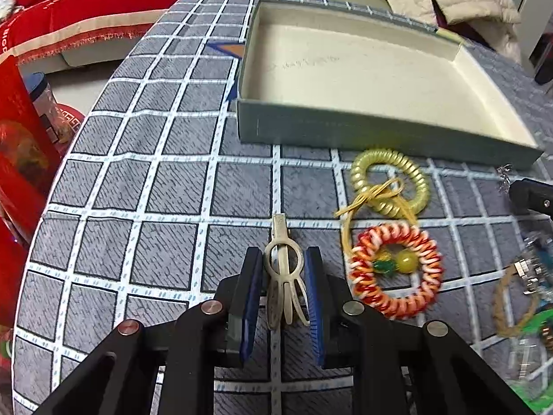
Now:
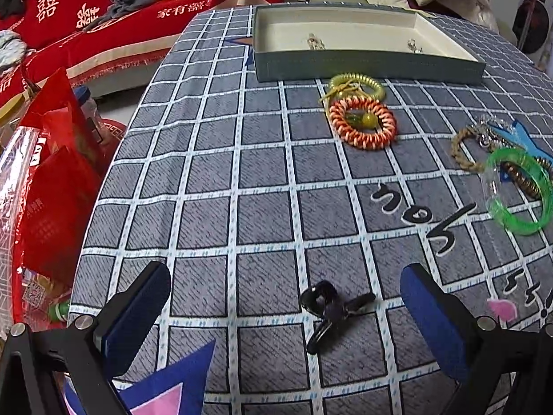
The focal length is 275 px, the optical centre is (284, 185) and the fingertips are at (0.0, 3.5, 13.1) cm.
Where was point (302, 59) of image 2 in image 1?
[311, 120]
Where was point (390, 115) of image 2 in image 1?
[436, 261]
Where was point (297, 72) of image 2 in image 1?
[302, 137]
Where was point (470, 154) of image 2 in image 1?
[511, 309]
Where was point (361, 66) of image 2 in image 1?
[400, 138]
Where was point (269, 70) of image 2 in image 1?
[259, 130]
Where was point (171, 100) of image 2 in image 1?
[109, 153]
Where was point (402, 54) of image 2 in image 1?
[455, 132]
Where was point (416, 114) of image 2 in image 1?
[462, 235]
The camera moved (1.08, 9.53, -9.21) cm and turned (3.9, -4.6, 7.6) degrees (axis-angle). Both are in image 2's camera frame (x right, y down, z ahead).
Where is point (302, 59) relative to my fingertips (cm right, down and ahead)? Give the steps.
Match in image 1: (311, 120)
Lens distortion: too large to triangulate
Estimated depth ≈ 25.6 cm
Right of the camera ≈ 1.8 cm
Down from the camera ≈ -12.6 cm
Offset = (right, down, depth) − fingertips = (1.8, -12.6, 25.6) − (0.0, 3.5, 13.1) = (1.8, -16.1, 12.5) cm
Between the fingers? no
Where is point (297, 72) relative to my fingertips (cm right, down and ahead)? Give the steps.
Match in image 1: (302, 137)
Lens distortion: too large to triangulate
Estimated depth ≈ 26.7 cm
Right of the camera ≈ 1.3 cm
Down from the camera ≈ -11.7 cm
Offset = (right, down, depth) − fingertips = (1.3, -11.7, 26.7) − (0.0, 3.5, 13.1) = (1.3, -15.2, 13.6) cm
Between the fingers? no
